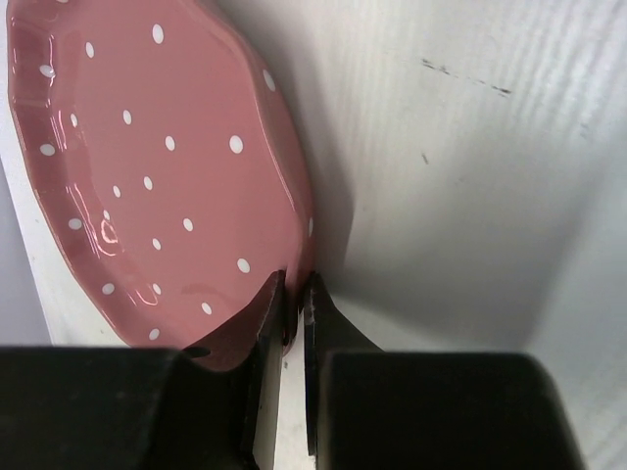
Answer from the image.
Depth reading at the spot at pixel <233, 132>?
The distance from the camera to the spot at pixel <233, 132> is 134 millimetres.

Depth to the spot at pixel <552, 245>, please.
The z-distance from the camera to the spot at pixel <552, 245> is 93 millimetres.

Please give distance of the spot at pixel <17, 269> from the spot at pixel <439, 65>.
Going straight from the spot at pixel <17, 269> to the spot at pixel <439, 65> covers 535 millimetres.

